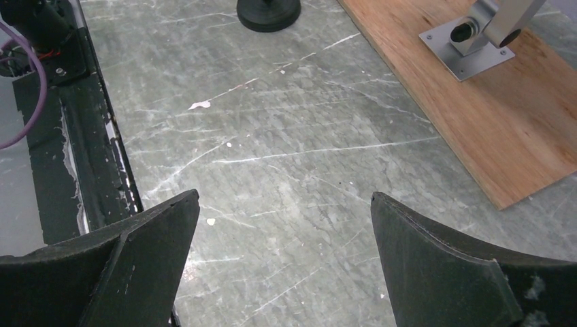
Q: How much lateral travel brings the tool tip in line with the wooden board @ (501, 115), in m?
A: 0.283 m right.
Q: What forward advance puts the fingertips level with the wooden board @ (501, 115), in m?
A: 0.219 m.
